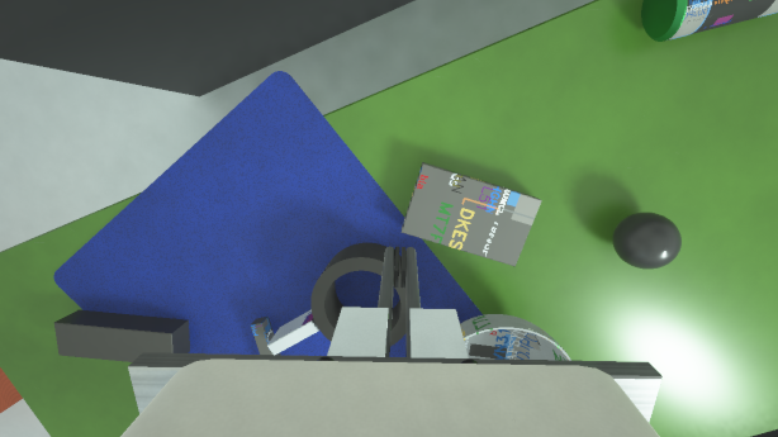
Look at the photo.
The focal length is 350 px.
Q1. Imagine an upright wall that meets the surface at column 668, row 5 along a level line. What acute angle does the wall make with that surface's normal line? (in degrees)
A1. Approx. 90°

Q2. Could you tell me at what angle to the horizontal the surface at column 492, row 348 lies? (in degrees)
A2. Approx. 0°

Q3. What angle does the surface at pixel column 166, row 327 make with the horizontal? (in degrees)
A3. Approx. 88°

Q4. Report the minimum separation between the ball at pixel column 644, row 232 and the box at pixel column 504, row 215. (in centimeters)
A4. Approx. 8 centimetres

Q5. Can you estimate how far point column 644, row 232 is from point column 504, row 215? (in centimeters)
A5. Approx. 13 centimetres

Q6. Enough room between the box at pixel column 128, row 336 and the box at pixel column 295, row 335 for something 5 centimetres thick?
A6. Yes

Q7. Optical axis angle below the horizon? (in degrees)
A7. Approx. 76°

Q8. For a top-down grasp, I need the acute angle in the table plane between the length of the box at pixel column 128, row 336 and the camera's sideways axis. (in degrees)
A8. Approx. 5°

